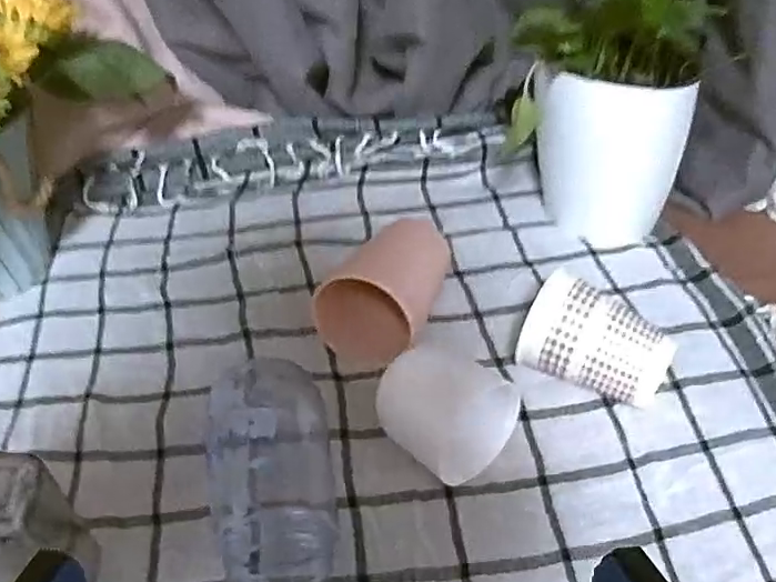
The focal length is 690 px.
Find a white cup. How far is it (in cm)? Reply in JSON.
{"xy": [447, 412], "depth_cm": 35.9}
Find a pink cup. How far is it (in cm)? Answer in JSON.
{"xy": [397, 268], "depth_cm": 44.4}
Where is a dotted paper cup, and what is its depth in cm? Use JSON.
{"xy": [583, 332], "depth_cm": 40.0}
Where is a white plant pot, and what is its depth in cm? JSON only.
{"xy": [607, 142], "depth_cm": 47.4}
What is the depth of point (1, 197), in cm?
50.5
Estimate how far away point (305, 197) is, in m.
0.637
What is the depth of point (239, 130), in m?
0.658
